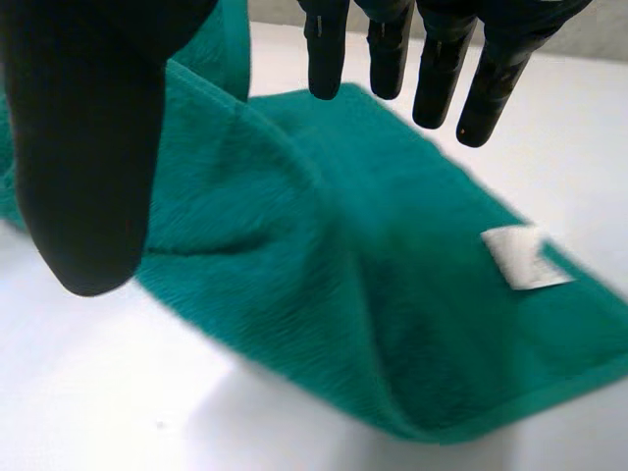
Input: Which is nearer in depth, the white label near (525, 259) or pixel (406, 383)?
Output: pixel (406, 383)
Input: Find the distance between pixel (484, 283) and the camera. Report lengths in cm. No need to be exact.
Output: 22cm
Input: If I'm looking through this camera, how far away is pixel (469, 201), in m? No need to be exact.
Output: 0.27m
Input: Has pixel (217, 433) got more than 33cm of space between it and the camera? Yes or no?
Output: no
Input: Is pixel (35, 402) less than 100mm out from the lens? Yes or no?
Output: no
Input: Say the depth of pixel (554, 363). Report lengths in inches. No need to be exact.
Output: 7in
